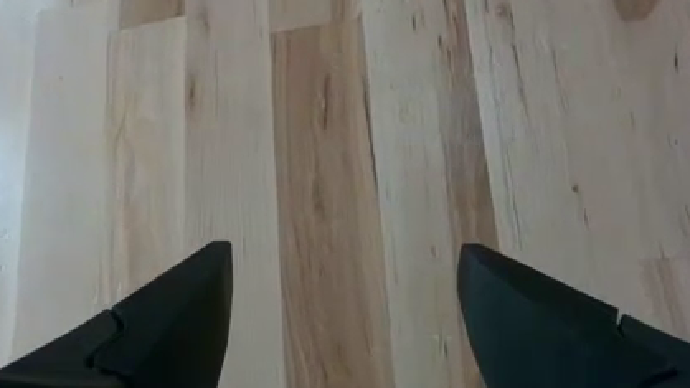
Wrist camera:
The range from the camera to the point at x=661, y=164 is 8 in.
The distance from the camera to the point at x=160, y=299 comes out to 3 in.
As the crow flies, the point at x=302, y=329 to the point at x=434, y=73 is 5 in.
Measured point to point, the point at x=160, y=299 and the point at x=661, y=164 are 8 in apart.
The point at x=434, y=73 sits 9 in from the camera.
